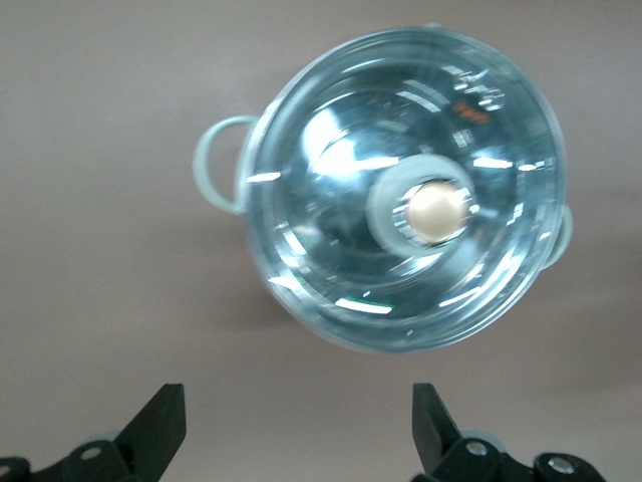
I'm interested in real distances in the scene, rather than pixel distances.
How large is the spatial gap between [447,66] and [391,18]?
0.523 ft

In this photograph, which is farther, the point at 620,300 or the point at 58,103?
the point at 620,300

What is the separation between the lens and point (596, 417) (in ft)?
1.714

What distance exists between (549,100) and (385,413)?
411mm

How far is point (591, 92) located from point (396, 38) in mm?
308

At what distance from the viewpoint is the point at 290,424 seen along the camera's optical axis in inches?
18.55

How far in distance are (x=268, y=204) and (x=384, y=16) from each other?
0.243 metres

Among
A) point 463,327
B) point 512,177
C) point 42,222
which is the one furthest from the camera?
point 42,222

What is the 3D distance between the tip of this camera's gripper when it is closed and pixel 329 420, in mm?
348

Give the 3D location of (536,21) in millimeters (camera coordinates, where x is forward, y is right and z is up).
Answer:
(407, 224, 236)

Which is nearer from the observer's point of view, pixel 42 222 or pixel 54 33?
pixel 54 33

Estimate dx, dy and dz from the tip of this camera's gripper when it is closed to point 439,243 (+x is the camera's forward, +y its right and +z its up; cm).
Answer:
(6.8, 7.9, 6.3)

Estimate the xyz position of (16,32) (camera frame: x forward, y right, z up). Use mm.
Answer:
(354, -281, 194)

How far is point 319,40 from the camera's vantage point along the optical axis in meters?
0.385

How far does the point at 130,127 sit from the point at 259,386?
0.314 m

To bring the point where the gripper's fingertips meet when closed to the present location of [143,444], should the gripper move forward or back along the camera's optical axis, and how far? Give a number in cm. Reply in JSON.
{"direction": "back", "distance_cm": 4.7}

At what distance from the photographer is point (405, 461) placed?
0.502m

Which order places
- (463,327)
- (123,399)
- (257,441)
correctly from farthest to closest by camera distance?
(257,441)
(123,399)
(463,327)

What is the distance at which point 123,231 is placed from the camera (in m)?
0.401

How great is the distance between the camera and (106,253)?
0.404 metres

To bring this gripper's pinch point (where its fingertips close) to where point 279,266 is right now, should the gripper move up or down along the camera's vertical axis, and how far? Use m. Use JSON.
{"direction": "up", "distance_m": 0.046}

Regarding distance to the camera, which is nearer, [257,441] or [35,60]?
[35,60]

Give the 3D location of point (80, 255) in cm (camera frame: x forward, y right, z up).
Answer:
(40.1, -25.3, -1.1)

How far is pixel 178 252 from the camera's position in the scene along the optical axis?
41.3 cm

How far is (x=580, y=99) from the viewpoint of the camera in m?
0.430

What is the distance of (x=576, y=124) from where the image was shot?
43.5 cm

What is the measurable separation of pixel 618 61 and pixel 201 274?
20.24 inches
